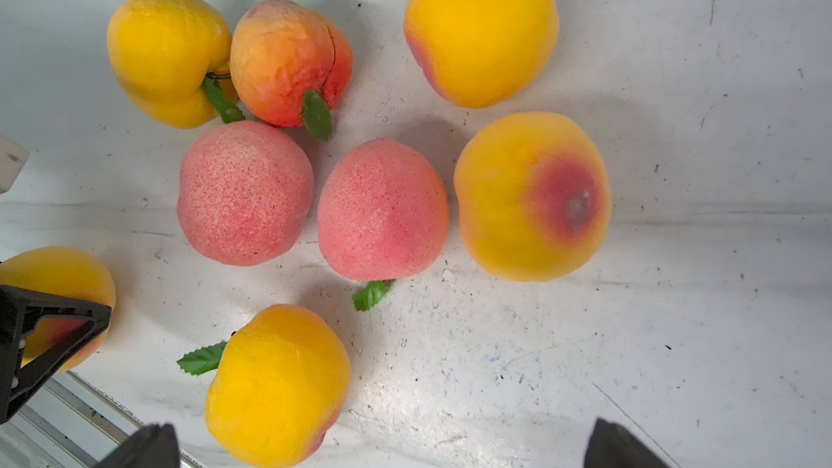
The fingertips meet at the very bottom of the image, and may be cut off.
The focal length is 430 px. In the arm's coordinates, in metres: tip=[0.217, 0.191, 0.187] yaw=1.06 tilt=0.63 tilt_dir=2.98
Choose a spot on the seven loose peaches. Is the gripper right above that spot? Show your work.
Seven loose peaches: pixel (381, 213)
Going straight down, the gripper lands at: (452, 331)
Error right in the image ≈ -0.027 m
Error up in the image ≈ 0.061 m
Image right, in the arm's axes = (cos(yaw), sin(yaw)) = (cos(1.06), sin(1.06)) = (0.489, 0.872)
Image up, in the arm's axes = (-sin(yaw), cos(yaw)) = (-0.872, 0.489)
Move = error right × image right + error up × image up = -0.027 × (0.489, 0.872) + 0.061 × (-0.872, 0.489) = (-0.066, 0.006) m
Goal = tip + move = (0.217, 0.191) + (-0.066, 0.006) = (0.151, 0.197) m
Distance to move = √((-0.066)² + 0.006²) = 0.066 m
Lined up (within 0.02 m)? 0.066 ≥ 0.02, so no
